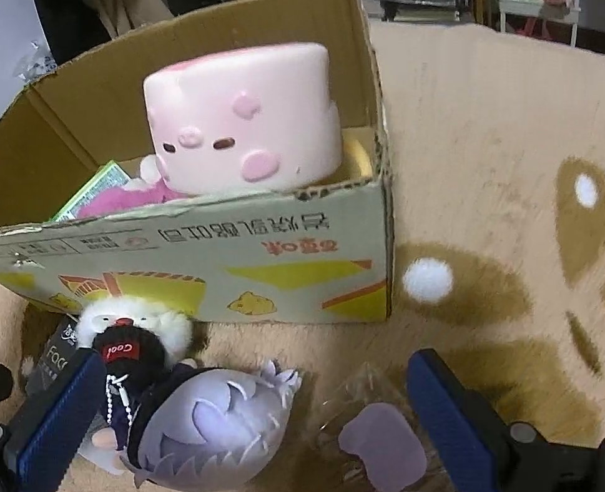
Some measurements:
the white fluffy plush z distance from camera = 6.9in.
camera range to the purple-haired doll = 4.9in.
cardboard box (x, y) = column 195, row 255
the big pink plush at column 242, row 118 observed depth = 4.7in.
